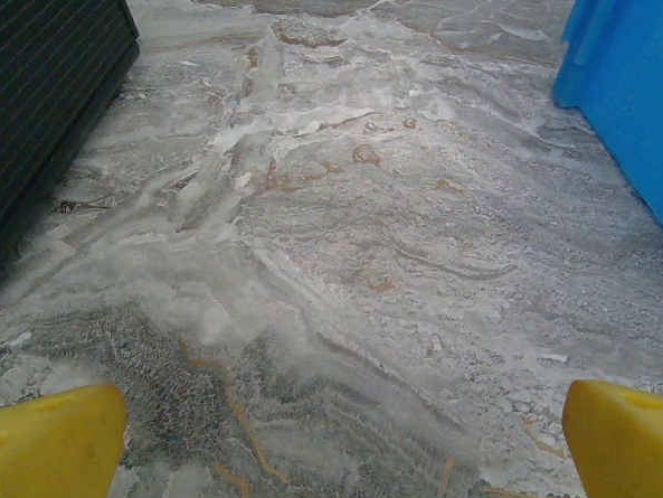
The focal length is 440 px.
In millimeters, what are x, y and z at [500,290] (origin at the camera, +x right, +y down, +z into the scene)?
(66, 16, 170)

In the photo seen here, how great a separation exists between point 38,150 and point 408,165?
16.7cm

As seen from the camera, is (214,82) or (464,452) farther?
(214,82)

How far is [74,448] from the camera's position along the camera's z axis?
7.8cm

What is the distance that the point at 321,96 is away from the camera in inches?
9.74

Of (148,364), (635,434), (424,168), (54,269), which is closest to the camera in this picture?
(635,434)

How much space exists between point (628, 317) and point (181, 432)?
6.49 inches

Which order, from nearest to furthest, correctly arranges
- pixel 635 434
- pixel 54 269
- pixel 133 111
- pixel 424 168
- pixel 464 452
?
pixel 635 434 → pixel 464 452 → pixel 54 269 → pixel 424 168 → pixel 133 111

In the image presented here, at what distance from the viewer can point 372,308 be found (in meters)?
0.168

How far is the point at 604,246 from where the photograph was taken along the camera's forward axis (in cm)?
18.0

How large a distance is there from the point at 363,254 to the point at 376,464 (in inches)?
3.13

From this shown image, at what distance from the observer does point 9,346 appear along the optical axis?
0.164m

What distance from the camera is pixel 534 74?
253 mm

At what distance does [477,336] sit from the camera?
0.160 metres

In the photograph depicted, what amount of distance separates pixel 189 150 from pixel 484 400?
0.178m

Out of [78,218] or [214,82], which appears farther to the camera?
[214,82]

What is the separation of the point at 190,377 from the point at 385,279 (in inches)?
3.19

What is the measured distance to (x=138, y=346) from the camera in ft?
0.533

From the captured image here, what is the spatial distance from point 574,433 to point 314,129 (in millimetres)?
184

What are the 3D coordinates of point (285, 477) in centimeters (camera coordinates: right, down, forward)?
(-1.4, 7.0, 13.5)

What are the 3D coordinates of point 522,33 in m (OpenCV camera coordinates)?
(0.125, -0.141, 0.281)

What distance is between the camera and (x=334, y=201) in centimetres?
20.0

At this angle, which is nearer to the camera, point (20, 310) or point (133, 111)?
point (20, 310)
